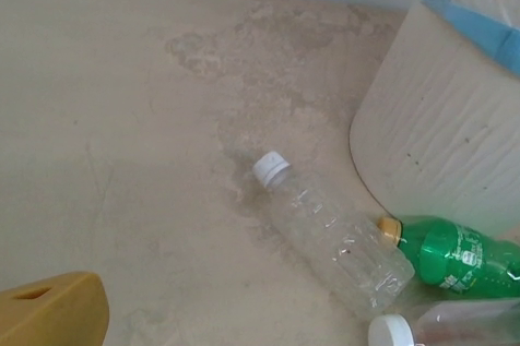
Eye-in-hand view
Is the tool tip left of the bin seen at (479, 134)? Yes
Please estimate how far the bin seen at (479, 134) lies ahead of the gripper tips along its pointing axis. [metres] That'd be 0.235 metres.
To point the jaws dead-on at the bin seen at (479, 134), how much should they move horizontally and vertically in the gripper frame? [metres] Move the gripper 0.132 metres to the right and 0.079 metres down.
